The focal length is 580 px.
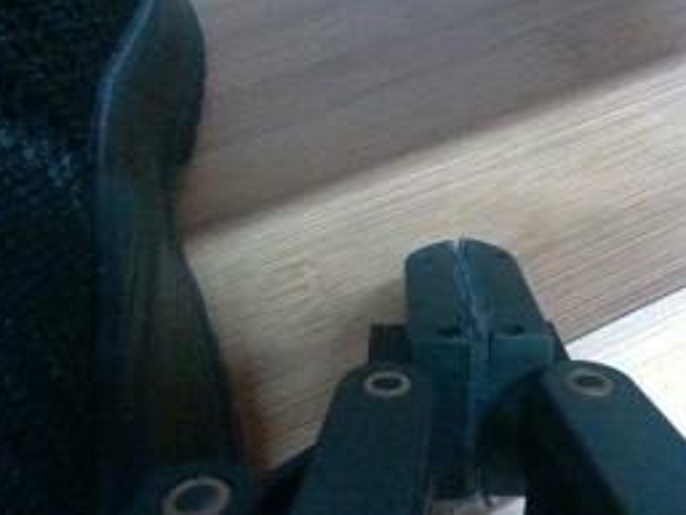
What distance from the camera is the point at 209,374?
0.361ft

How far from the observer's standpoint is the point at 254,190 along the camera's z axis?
14.1 centimetres

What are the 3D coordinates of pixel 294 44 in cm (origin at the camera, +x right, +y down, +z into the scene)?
(-1.3, -6.1, 17.1)

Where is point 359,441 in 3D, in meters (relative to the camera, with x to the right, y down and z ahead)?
(0.002, 0.019, 0.061)

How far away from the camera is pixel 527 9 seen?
16.8 cm

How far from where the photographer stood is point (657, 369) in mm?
104

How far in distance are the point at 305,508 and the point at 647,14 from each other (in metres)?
0.17

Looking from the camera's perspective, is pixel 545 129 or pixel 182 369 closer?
pixel 182 369

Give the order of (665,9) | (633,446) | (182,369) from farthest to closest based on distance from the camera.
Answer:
(665,9) > (182,369) > (633,446)

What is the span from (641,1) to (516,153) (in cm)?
7.3

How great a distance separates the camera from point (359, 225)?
0.13m

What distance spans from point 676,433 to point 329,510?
0.04 m

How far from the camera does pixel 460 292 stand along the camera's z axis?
8.5 centimetres

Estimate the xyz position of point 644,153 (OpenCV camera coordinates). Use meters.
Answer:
(0.073, -0.025, 0.133)

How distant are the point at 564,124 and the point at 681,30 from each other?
0.171ft

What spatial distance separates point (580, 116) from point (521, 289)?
0.255 ft

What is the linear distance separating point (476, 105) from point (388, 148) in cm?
2.7

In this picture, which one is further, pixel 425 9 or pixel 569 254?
pixel 425 9

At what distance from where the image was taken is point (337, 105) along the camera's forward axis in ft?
0.51

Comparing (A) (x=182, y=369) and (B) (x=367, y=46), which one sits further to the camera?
(B) (x=367, y=46)

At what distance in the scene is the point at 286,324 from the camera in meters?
0.12

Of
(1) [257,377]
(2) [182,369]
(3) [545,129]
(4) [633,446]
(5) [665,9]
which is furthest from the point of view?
(5) [665,9]

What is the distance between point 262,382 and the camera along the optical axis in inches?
4.48
